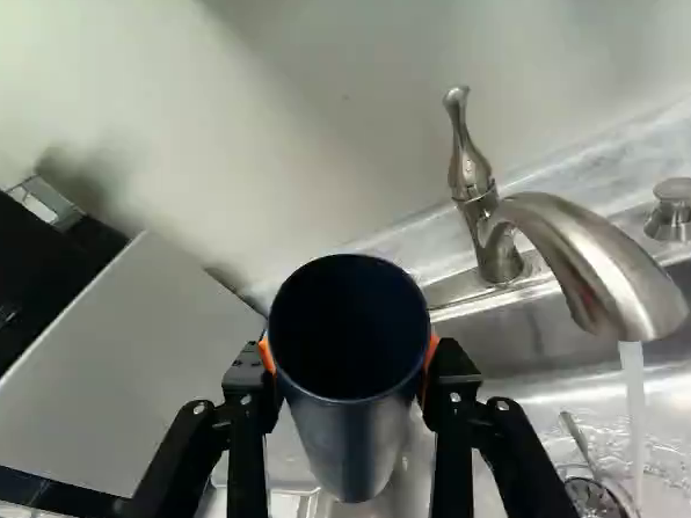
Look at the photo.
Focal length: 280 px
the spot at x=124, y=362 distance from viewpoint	0.370 metres
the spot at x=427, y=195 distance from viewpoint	0.452 metres
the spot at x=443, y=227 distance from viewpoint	0.456 metres
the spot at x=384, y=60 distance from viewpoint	0.346 metres
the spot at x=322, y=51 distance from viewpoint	0.347 metres
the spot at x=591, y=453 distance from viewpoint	0.363 metres
